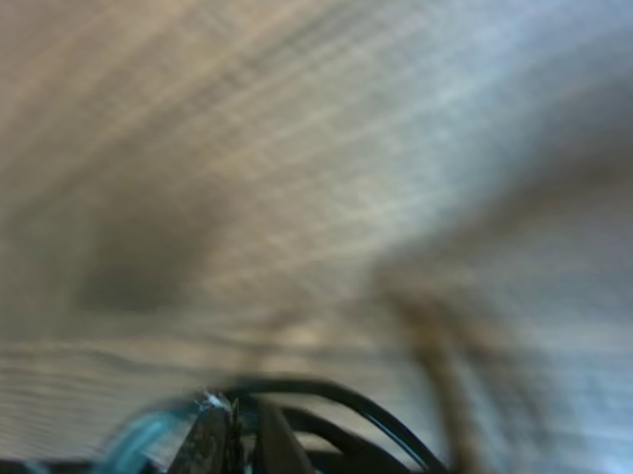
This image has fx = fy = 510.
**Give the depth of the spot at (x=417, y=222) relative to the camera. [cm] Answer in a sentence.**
The spot at (x=417, y=222) appears at a camera distance of 14.5 cm.

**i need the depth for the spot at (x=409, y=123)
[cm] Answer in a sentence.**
The spot at (x=409, y=123) lies at roughly 14.0 cm from the camera.

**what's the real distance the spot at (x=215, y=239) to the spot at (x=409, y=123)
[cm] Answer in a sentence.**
As the crow flies, the spot at (x=215, y=239) to the spot at (x=409, y=123) is 7.7 cm.

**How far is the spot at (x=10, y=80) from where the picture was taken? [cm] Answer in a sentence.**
From the lens, the spot at (x=10, y=80) is about 21.0 cm away.

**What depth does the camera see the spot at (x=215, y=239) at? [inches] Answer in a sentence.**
The spot at (x=215, y=239) sits 7.0 in from the camera.

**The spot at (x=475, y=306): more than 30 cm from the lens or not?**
nope

